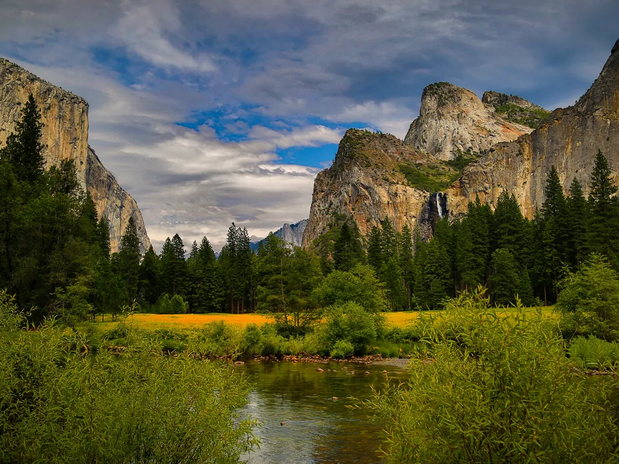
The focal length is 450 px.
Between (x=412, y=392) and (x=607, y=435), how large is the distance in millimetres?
3038

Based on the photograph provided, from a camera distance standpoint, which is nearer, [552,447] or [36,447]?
[552,447]

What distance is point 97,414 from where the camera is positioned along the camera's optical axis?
25.1ft

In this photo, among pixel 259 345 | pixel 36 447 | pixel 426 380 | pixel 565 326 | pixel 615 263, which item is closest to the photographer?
pixel 426 380

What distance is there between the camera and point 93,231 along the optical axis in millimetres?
45147

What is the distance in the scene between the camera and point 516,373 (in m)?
5.84

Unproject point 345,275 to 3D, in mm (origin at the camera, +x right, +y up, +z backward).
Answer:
(3748, -4601, -47349)

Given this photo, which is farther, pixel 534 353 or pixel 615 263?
pixel 615 263

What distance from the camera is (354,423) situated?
58.3 feet

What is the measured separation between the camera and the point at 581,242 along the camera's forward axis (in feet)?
209

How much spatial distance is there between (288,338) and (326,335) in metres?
5.50

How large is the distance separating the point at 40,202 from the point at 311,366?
85.5 ft

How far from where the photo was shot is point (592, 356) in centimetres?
2647

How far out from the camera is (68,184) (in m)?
47.2

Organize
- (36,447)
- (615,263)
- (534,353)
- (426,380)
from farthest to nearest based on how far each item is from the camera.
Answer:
(615,263) → (36,447) → (426,380) → (534,353)

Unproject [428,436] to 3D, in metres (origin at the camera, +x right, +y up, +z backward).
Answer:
(1.70, -2.92, -6.39)

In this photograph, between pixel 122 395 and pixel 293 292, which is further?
pixel 293 292

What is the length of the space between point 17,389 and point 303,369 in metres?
24.4

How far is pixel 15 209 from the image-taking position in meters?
35.5

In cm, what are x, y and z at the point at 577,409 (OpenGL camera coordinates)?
(364, -241, -610)

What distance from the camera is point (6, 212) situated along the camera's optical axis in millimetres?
35237

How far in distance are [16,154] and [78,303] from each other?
2125 cm

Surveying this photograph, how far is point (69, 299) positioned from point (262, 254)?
985 inches
